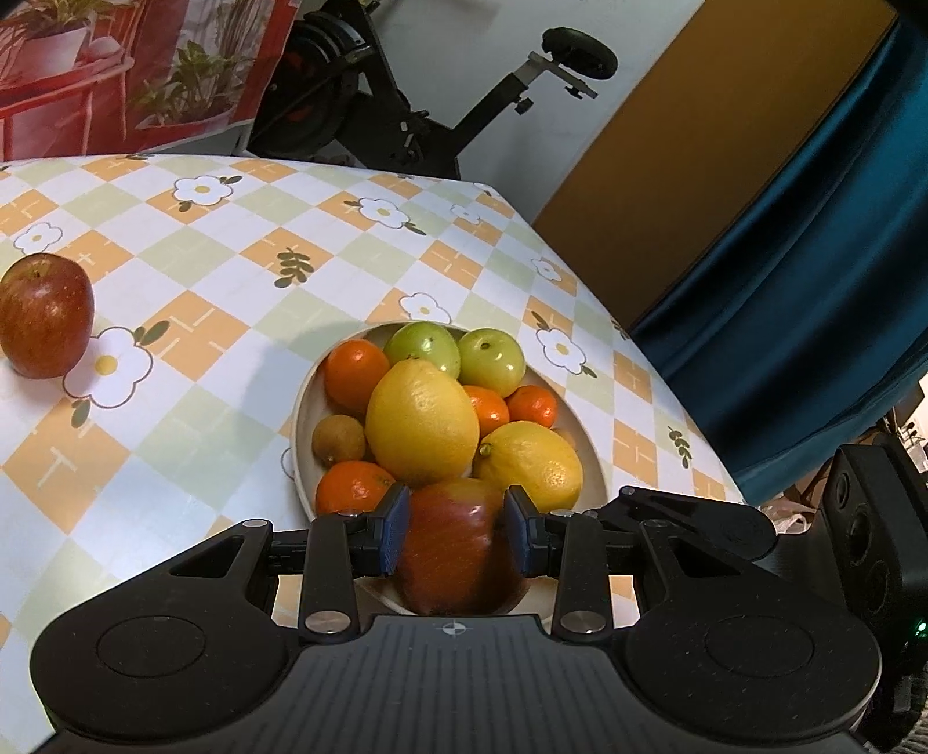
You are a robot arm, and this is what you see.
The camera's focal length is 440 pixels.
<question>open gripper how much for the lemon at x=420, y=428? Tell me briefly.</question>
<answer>Best guess: 5.6 centimetres.</answer>
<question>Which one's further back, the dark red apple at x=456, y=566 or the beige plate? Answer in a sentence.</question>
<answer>The beige plate, it's more distant.</answer>
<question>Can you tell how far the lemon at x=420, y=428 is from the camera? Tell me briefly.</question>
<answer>Depth: 19.2 centimetres.</answer>
